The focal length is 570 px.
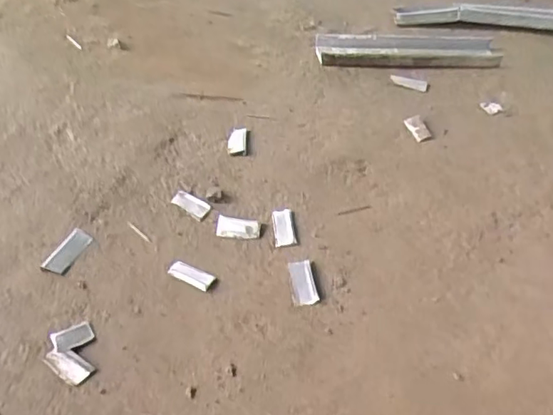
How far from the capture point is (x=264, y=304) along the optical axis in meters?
0.51

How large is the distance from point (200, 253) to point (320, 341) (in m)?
0.14

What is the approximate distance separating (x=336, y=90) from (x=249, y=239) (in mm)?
265

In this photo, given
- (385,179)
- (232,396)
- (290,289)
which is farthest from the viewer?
(385,179)

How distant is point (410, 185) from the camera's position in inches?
23.77

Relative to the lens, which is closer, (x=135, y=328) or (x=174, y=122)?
(x=135, y=328)

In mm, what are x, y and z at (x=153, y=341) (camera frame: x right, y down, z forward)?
(-103, 112, 474)

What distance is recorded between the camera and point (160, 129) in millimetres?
639

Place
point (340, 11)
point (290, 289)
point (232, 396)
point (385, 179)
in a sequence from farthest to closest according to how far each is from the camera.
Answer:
1. point (340, 11)
2. point (385, 179)
3. point (290, 289)
4. point (232, 396)

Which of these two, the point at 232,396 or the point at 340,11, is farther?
the point at 340,11

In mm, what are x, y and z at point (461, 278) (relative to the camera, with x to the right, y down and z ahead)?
(173, 66, 532)

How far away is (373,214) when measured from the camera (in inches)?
22.66

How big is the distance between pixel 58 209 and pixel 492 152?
0.47m

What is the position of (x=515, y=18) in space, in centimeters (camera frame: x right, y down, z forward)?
(35.1, -27.7, 83.2)

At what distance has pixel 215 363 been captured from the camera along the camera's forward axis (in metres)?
0.47

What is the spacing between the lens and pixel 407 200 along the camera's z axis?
1.934 feet

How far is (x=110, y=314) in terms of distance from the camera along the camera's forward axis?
48.5 centimetres

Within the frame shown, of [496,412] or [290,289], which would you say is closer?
[496,412]

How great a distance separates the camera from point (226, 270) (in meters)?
0.53

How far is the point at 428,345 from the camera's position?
0.48m

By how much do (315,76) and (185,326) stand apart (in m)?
0.39

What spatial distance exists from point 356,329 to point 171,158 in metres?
0.28

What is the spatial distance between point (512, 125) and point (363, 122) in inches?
6.98
